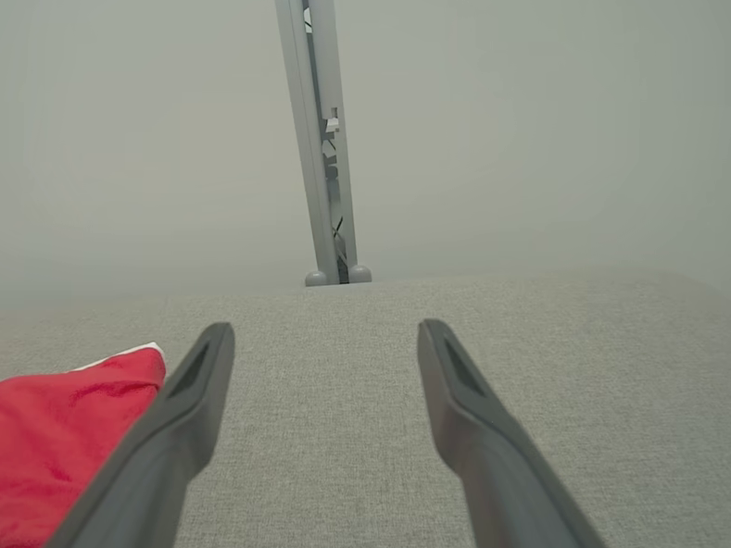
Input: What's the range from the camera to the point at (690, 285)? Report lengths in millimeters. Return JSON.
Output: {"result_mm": 465}
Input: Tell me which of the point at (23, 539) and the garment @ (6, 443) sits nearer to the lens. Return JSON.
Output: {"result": "point at (23, 539)"}
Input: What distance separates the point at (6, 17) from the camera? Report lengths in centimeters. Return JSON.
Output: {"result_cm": 59.4}
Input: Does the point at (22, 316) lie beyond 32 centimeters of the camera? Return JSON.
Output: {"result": true}
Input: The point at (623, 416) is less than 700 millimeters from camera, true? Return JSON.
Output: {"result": true}
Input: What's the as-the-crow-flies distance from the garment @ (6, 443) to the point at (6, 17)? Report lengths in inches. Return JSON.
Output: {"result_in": 25.5}
